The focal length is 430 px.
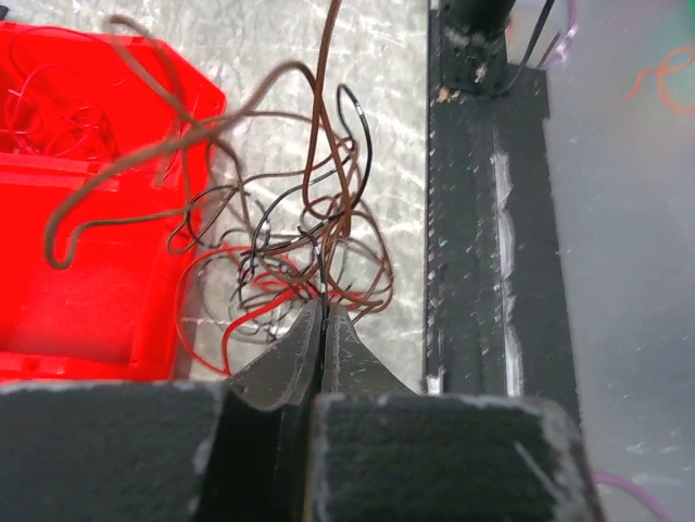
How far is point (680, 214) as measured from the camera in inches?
15.48

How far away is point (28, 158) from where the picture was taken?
0.261 metres

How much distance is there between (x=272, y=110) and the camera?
0.393m

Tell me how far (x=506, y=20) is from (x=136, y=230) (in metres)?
0.409

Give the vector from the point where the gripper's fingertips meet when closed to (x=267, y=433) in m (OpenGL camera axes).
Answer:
(-0.002, 0.000, 0.104)

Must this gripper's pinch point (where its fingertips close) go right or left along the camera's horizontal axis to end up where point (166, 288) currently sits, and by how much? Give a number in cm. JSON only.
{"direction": "left", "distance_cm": 11.3}

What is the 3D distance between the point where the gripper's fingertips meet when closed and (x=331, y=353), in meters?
0.052

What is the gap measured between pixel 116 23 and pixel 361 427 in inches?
19.78

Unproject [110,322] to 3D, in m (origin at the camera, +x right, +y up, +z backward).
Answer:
(-0.171, -0.042, -0.305)

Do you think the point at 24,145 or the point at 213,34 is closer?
the point at 24,145

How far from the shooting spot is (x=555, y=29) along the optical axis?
471 millimetres

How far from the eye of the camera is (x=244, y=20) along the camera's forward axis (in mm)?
431

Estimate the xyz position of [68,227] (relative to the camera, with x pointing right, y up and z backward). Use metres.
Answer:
(-0.199, 0.026, -0.303)

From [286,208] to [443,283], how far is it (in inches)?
5.67

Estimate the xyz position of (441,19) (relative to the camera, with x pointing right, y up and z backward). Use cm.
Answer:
(10.3, 26.4, -45.5)

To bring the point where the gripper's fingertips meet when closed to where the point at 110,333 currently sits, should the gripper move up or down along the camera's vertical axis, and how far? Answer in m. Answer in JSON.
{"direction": "down", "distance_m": 0.032}

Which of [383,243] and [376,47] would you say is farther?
[376,47]

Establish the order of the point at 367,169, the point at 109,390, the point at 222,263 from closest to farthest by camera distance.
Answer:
the point at 109,390 < the point at 222,263 < the point at 367,169

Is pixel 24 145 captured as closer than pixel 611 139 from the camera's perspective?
Yes

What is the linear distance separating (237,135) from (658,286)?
0.391m

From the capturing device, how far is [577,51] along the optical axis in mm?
461

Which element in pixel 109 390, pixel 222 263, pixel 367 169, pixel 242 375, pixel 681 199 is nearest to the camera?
pixel 109 390

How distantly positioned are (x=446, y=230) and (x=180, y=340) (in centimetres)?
23.0

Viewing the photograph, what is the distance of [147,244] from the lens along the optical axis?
32.8cm

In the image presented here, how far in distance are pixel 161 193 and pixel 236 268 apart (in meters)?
0.079

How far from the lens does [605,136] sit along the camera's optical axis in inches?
16.52

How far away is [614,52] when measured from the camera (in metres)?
0.467
